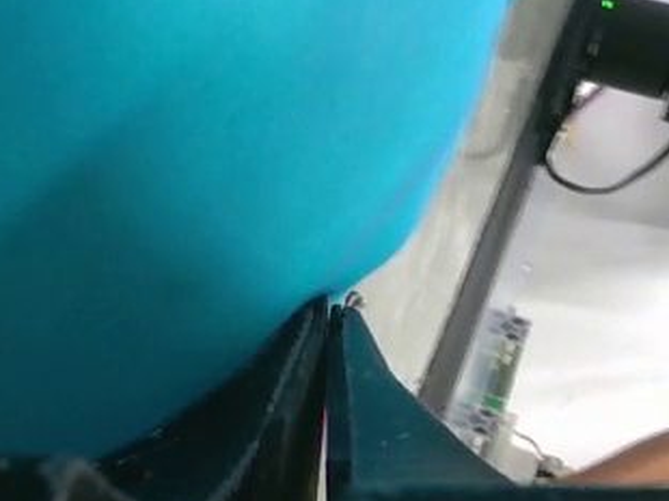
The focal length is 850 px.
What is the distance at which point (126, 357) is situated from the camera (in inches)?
4.52

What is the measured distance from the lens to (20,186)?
0.092 metres

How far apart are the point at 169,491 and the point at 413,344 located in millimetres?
268

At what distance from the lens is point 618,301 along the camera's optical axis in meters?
1.406

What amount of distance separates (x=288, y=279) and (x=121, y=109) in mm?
49

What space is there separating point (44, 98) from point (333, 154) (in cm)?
5.5

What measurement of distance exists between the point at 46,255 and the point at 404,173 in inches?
3.02

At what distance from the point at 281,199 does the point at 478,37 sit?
0.187 feet

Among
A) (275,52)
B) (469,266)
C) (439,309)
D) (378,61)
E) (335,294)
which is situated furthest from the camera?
(469,266)

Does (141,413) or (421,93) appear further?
(421,93)

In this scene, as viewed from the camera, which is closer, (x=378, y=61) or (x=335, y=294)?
(x=378, y=61)

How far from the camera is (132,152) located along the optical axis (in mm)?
103

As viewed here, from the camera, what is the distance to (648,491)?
0.034 meters

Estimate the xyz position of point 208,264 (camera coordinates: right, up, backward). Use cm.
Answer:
(-1.8, -0.2, -12.1)

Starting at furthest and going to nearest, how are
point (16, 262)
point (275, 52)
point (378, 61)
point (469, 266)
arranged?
point (469, 266) > point (378, 61) > point (275, 52) > point (16, 262)

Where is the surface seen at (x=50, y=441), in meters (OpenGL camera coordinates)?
(-0.036, -0.024, -0.109)

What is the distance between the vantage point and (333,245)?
0.480ft

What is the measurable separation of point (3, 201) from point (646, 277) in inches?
53.26

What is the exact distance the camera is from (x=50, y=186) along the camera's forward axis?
3.75 inches

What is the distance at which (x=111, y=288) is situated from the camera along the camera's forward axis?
0.108m

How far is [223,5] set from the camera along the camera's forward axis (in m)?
0.105

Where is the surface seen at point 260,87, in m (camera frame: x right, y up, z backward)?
(-0.010, 0.022, -0.116)

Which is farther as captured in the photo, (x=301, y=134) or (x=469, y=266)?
(x=469, y=266)
